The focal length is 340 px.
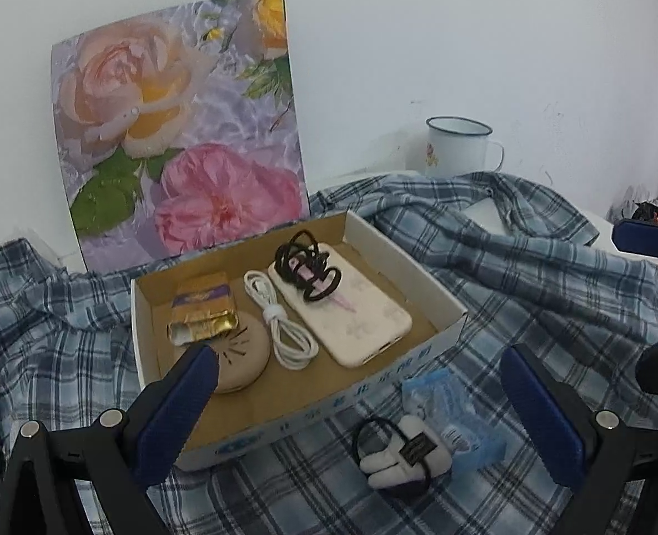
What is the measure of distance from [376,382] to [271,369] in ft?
0.281

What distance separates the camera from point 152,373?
232mm

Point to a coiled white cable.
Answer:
(282, 325)

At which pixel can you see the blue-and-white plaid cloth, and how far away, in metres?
[305,523], 0.168 metres

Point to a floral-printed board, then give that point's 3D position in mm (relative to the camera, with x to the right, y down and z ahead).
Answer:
(177,134), at (-174, -146, 337)

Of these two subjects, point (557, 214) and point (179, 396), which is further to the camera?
point (557, 214)

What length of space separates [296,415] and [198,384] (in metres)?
0.115

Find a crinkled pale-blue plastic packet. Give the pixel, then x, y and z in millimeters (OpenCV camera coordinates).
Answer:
(457, 414), at (81, 96, 195)

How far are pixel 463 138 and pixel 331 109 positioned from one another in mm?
205

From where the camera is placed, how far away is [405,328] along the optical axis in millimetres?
270

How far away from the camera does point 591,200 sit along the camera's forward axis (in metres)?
1.044

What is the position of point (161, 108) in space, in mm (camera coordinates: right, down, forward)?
(-192, -174, 320)

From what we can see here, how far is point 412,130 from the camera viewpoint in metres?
0.562

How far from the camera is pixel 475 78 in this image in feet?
1.803

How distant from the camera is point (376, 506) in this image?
0.175 meters

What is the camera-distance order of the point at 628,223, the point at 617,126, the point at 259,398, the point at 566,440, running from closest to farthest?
the point at 566,440 → the point at 628,223 → the point at 259,398 → the point at 617,126

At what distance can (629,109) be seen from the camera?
2.872 ft

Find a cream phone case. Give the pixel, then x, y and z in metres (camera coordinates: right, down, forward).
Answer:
[343,311], at (0.012, 0.038, 0.288)

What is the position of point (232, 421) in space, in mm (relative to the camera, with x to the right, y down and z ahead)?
(-71, 112, 224)

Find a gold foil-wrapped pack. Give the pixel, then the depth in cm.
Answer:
[202,311], 25.2 cm

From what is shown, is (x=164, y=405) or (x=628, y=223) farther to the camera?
(x=628, y=223)

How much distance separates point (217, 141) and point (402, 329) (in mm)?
282

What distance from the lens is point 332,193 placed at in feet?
1.446
